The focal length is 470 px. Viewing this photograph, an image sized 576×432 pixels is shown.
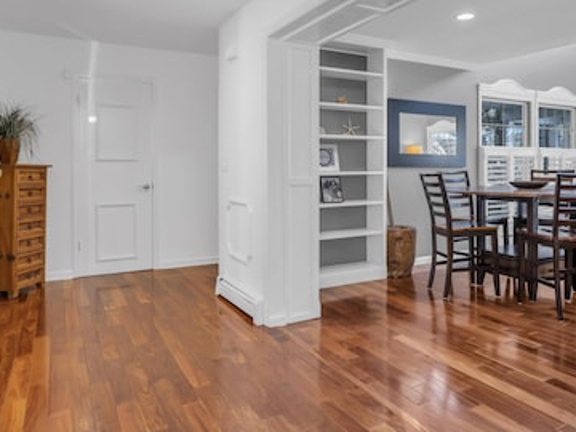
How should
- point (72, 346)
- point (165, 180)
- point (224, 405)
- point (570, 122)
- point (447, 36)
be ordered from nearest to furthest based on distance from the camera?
point (224, 405) → point (72, 346) → point (447, 36) → point (165, 180) → point (570, 122)

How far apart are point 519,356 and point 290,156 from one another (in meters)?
1.93

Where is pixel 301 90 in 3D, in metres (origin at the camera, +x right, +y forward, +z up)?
(0.11, 3.35, 0.92)

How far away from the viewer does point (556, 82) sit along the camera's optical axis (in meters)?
6.18

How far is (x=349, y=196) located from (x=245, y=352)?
231 centimetres

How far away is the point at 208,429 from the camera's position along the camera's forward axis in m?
2.12

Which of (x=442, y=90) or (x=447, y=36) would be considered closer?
(x=447, y=36)

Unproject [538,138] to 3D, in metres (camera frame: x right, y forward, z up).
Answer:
(3.42, 6.09, 1.06)

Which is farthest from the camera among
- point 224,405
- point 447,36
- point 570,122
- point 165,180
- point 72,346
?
point 570,122

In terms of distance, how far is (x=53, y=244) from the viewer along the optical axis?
478 centimetres

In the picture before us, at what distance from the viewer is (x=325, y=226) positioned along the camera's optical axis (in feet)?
15.4

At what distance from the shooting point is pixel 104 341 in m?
3.18

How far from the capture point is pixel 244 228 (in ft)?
12.1

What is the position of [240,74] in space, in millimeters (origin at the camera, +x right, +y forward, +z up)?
(-366, 3661, 1128)

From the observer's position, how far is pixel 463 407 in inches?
86.4

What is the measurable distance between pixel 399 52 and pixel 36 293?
4259 millimetres

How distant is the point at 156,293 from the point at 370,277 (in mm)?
1980

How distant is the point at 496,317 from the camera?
3.37 metres

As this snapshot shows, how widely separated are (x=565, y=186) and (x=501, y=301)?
1.07m

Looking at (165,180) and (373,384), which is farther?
(165,180)

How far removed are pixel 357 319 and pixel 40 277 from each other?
291 centimetres

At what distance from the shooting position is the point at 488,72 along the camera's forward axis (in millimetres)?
5635

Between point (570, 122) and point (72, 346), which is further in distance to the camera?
point (570, 122)
